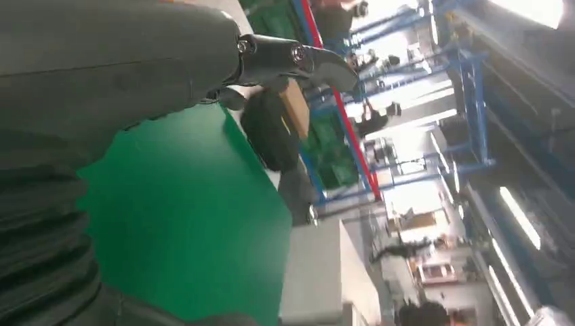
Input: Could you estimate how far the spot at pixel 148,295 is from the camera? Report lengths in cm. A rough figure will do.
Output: I'd say 44 cm.
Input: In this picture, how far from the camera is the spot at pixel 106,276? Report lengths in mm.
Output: I'd say 388 mm.
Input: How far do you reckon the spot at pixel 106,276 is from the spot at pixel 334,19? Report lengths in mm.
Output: Looks like 2562 mm.
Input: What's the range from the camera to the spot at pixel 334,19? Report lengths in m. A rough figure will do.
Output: The depth is 2.45 m.
